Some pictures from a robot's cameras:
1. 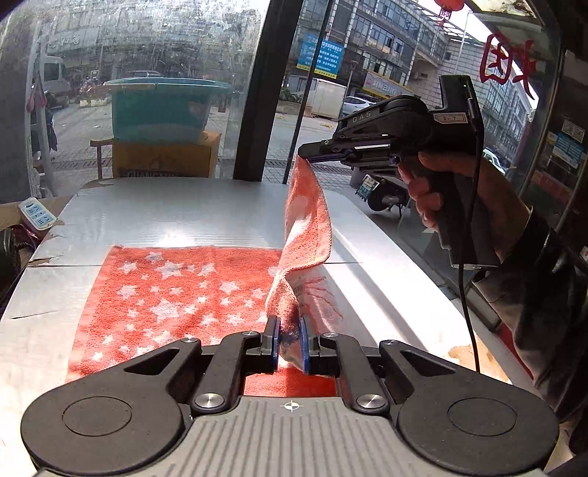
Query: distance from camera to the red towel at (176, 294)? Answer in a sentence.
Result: Seen from the camera, the red towel at (176, 294) lies at a depth of 30 centimetres.
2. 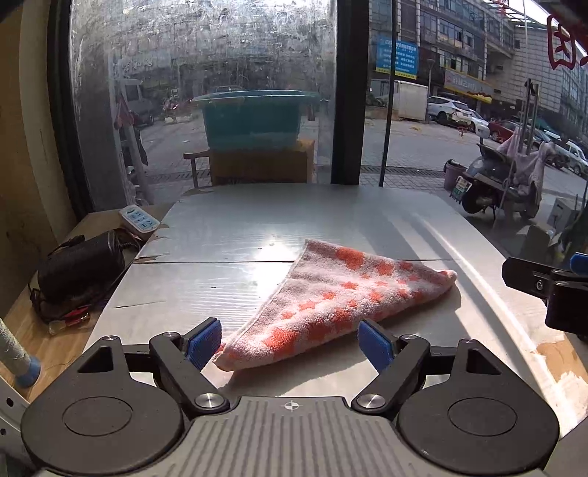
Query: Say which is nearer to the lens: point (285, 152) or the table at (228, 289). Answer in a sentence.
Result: In the comparison between point (285, 152) and the table at (228, 289), the closer to the camera is the table at (228, 289).
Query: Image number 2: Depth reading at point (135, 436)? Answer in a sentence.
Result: The image puts point (135, 436) at a depth of 4 centimetres.
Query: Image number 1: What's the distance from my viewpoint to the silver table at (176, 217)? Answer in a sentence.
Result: Seen from the camera, the silver table at (176, 217) lies at a depth of 45 centimetres.
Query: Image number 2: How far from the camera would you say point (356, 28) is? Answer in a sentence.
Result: From where the picture was taken, point (356, 28) is about 45 centimetres away.
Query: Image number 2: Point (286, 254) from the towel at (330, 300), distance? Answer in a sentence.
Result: The real-world distance between point (286, 254) and the towel at (330, 300) is approximately 14 centimetres.
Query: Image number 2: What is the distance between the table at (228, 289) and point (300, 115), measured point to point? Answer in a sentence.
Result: As the crow flies, the table at (228, 289) to point (300, 115) is 50 centimetres.
